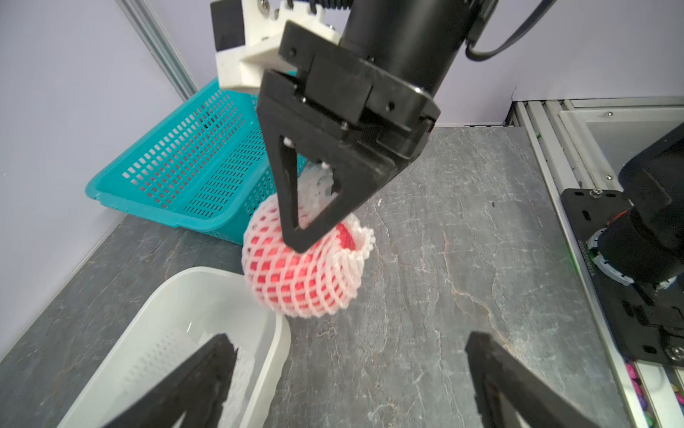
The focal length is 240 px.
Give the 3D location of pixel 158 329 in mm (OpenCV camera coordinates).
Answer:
(-209, 124, 270)

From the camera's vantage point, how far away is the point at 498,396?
79 millimetres

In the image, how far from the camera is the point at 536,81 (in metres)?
0.442

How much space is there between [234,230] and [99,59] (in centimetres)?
43.1

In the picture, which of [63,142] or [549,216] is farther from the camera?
[63,142]

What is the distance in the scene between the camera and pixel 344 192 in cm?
10.8

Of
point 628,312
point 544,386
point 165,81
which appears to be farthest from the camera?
point 165,81

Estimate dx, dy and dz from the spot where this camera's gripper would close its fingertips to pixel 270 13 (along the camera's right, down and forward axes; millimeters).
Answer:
(-41, -152, 36)

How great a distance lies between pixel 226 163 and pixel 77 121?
9.27 inches

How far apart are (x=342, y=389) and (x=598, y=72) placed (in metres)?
0.616

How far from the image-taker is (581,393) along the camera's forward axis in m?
0.214

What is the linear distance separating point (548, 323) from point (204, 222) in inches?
14.91

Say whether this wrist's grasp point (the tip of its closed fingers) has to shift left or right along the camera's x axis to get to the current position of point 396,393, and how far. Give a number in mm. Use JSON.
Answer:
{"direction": "right", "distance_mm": 51}

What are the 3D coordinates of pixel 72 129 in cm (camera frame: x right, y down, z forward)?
(-46.0, -12.8, 40.4)

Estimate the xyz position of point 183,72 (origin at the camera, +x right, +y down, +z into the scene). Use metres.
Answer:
(-0.376, -0.300, 0.558)

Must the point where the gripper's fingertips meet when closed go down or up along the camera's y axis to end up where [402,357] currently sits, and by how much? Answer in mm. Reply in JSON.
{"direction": "down", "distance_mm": 94}

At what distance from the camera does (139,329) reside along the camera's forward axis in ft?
0.832

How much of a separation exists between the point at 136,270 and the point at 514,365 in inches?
18.95

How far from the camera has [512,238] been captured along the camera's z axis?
12.17 inches

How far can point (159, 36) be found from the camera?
0.505m

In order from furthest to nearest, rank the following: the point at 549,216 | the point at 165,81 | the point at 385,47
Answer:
the point at 165,81, the point at 549,216, the point at 385,47

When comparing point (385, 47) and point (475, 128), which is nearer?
point (385, 47)

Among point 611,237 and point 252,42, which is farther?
point 611,237

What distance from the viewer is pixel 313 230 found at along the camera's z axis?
128mm

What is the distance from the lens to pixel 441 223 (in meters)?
0.338

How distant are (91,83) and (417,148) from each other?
1.972ft

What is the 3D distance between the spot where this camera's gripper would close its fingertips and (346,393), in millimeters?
190
